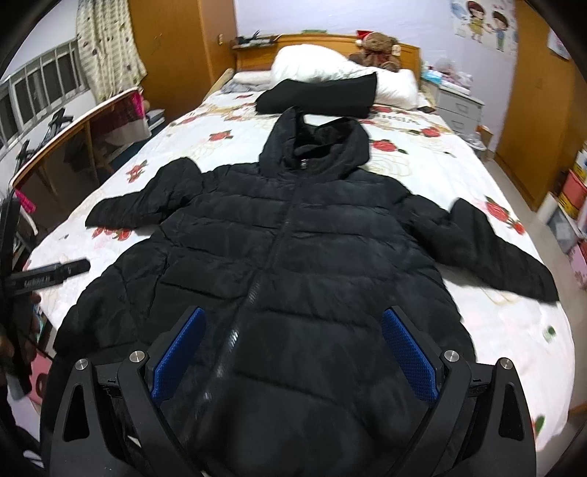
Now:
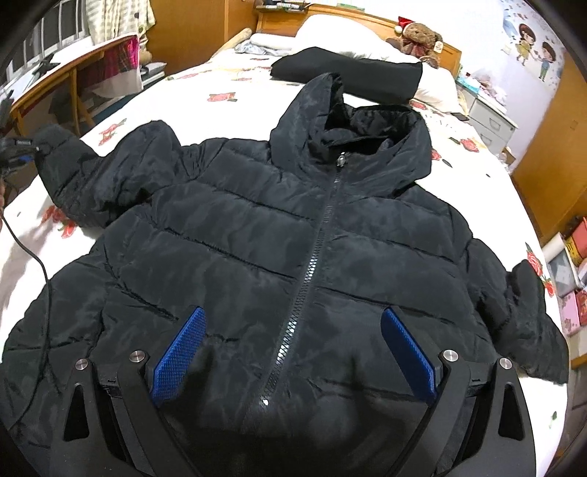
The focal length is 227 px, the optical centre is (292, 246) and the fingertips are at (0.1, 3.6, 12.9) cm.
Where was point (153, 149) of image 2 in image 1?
[186, 174]
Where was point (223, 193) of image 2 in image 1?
[233, 195]
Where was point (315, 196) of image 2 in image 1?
[289, 188]
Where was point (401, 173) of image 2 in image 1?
[344, 163]
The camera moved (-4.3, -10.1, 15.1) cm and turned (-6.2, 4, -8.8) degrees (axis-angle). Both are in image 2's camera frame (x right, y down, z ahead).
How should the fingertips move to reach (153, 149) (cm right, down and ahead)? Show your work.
Same point in image 1: (186, 174)
Lens distortion: too large to triangulate
Depth ≈ 22.5 cm
Right of the camera ≈ -17.4 cm
Down from the camera ≈ -12.2 cm
Offset = (right, down, depth) - fingertips = (-17.4, -12.2, 22.5) - (0.1, 3.6, 12.9) = (-17.5, -15.8, 9.6) cm
Between the fingers? no
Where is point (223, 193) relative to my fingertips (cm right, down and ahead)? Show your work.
Same point in image 1: (233, 195)
Lens distortion: too large to triangulate
Depth ≈ 24.2 cm
Right of the camera ≈ -7.7 cm
Down from the camera ≈ -5.9 cm
Offset = (right, down, depth) - fingertips = (-7.7, -5.9, 24.2) - (0.1, 3.6, 12.9) = (-7.8, -9.5, 11.3) cm
Between the fingers? no
